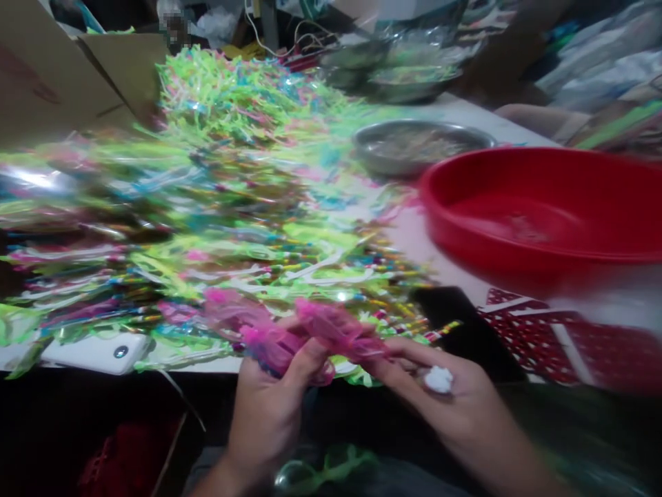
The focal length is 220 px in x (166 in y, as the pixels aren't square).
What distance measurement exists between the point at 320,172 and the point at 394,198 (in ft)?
0.846

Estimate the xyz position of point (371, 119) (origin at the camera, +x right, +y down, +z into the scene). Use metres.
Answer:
(0.151, -0.685, 0.948)

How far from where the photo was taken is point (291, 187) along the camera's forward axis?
53.3 cm

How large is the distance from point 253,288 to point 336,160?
64.5 centimetres

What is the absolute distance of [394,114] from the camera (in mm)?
1031

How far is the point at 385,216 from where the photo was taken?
56.3 centimetres

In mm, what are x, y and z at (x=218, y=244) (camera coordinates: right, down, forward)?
(-159, -7, 285)

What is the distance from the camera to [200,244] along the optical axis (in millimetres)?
274

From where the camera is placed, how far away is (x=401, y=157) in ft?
2.164

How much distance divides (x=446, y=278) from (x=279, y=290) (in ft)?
1.021

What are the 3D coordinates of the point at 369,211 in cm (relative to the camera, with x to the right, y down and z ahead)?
(8.5, -11.8, 56.4)

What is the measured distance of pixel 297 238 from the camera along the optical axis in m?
0.340

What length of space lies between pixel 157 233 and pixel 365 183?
56.0 centimetres

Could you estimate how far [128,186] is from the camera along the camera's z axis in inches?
9.72

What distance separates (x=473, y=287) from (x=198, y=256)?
457mm

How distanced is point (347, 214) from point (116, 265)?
477mm

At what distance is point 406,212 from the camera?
580mm

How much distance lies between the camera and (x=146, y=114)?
629 mm
